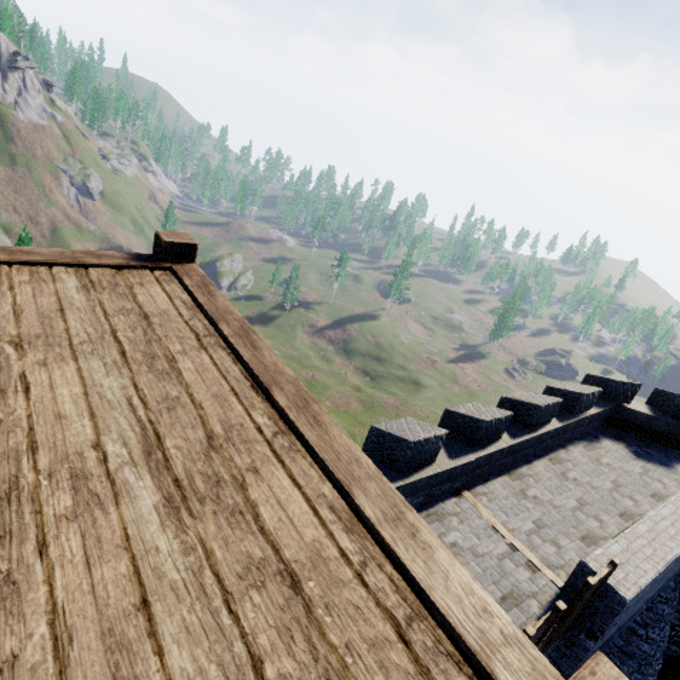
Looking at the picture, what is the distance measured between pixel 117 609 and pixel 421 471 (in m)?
10.5

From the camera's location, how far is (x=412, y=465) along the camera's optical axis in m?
11.1

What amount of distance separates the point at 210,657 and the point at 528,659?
1.07 m

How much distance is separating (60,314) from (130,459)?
1372mm

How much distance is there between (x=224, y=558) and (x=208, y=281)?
2492 millimetres

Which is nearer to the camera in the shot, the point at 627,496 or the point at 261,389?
the point at 261,389

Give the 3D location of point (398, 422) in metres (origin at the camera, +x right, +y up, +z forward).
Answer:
(1.43, -2.03, 11.80)

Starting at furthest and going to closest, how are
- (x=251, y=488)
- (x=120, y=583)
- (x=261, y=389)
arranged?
(x=261, y=389) > (x=251, y=488) > (x=120, y=583)

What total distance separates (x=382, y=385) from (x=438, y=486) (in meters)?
65.4

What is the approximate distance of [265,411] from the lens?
8.30 ft

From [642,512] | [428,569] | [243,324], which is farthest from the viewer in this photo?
[642,512]

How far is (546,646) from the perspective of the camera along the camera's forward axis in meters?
9.27

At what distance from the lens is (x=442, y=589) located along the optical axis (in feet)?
6.00

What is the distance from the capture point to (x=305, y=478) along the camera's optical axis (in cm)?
218

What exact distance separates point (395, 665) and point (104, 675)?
0.88 meters

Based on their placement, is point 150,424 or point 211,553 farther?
point 150,424

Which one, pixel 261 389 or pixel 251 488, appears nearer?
pixel 251 488

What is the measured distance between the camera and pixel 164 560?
163 centimetres

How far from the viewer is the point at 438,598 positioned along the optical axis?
179 cm

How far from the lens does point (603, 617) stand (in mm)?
10227

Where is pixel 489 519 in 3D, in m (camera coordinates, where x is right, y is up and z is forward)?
(3.72, -4.47, 12.15)

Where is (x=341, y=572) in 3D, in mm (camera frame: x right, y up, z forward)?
(-2, -875, 1813)

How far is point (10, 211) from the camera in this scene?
7348 cm
